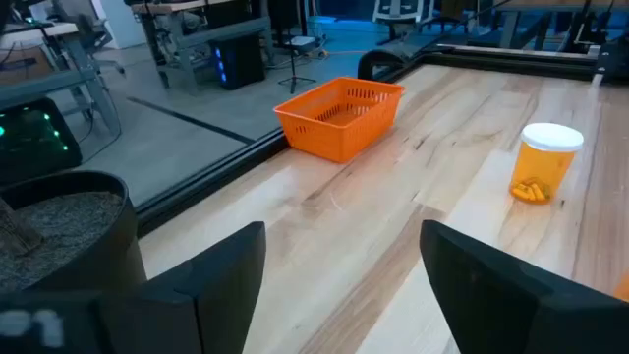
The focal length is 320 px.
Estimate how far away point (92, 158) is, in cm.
223.7
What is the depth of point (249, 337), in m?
0.215
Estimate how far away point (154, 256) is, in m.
0.284
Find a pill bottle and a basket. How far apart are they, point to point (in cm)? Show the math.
Pill bottle: pixel (551, 146), depth ≈ 26.7 cm
Basket: pixel (324, 129), depth ≈ 36.7 cm
Offset in the image plane ≈ 19.2 cm
Depth offset = 36.7 - 26.7 = 10.0 cm
Total distance = √(offset in the image plane² + depth offset²) = √(19.2² + 10.0²) = 21.6 cm
